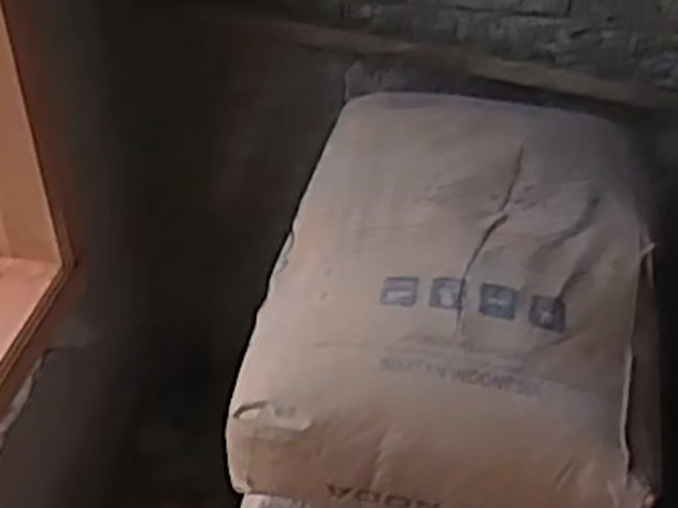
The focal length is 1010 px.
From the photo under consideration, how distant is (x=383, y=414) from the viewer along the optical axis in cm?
83.9

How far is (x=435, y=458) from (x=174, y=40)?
811 millimetres

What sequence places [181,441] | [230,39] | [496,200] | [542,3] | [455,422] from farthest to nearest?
[181,441] → [230,39] → [542,3] → [496,200] → [455,422]

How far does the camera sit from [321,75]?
4.526 feet

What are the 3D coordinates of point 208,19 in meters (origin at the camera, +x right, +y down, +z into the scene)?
(-0.180, -0.323, 1.396)

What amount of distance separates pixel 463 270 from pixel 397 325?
0.276 feet

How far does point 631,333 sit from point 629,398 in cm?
6.4

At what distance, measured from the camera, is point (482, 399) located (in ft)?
2.75

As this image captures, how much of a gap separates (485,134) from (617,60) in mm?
328

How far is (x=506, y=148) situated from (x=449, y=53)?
1.050 feet

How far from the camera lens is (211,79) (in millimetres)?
1440

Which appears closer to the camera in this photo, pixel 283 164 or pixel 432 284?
pixel 432 284

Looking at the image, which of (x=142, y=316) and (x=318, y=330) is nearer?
(x=318, y=330)

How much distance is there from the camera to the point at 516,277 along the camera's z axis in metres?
0.91

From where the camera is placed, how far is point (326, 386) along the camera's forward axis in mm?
855

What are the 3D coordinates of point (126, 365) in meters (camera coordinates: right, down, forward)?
(-0.327, 0.171, 1.569)

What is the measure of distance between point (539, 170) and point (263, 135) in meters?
0.53

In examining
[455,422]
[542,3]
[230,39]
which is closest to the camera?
[455,422]

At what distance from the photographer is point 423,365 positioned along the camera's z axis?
33.79 inches

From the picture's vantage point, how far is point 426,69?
1.36 meters

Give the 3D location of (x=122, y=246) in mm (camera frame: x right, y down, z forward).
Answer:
(-329, -12, 1548)

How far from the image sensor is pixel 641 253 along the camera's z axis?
0.95 meters

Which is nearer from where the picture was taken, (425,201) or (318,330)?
(318,330)
